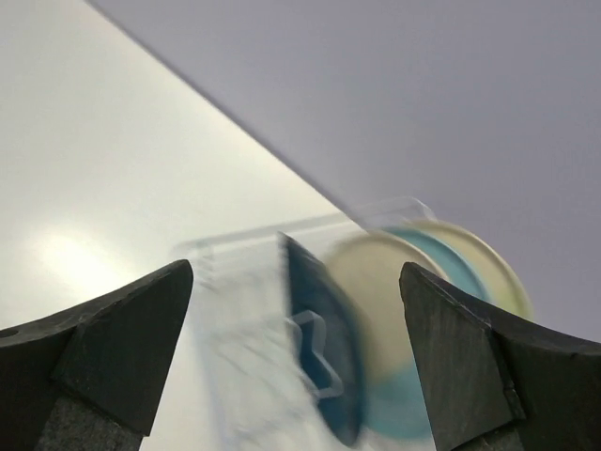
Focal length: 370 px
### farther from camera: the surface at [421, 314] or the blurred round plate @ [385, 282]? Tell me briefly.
Farther: the blurred round plate @ [385, 282]

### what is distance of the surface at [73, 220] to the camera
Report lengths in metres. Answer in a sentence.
It's roughly 0.434m from the lens.

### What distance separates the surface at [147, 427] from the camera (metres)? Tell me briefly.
0.111m, roughly.

